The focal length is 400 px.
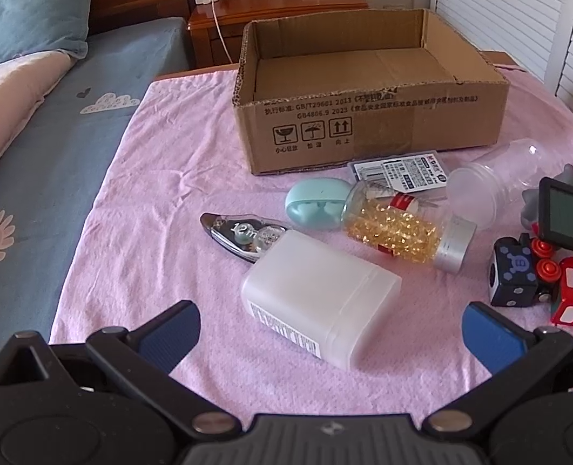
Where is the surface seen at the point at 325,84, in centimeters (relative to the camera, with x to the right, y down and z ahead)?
(4.4, -17.5, 45.3)

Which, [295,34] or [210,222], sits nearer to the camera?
[210,222]

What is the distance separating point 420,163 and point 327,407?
0.747ft

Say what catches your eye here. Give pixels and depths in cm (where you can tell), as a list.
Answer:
- white plastic container (320, 294): 23.1 cm
- open cardboard box (369, 116): 33.0 cm
- clear cup (493, 181)
- correction tape (242, 232): 31.3 cm
- wooden nightstand (277, 3): 95.2 cm
- mint case (312, 203): 31.3 cm

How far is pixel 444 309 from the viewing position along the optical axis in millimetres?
256

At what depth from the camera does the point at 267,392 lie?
0.234m

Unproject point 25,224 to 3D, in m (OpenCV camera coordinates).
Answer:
(-0.375, -0.006, 0.487)

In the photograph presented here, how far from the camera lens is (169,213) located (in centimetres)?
35.3

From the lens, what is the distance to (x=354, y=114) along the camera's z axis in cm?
32.7

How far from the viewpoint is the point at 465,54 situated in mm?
384

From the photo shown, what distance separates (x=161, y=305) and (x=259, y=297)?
0.301 feet

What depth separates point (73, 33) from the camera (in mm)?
846

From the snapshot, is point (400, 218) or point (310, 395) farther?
point (400, 218)

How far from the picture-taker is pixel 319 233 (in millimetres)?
316

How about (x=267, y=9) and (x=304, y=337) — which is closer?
(x=304, y=337)

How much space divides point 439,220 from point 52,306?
402mm

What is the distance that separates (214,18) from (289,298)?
91.6 cm

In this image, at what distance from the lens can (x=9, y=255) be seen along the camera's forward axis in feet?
1.473
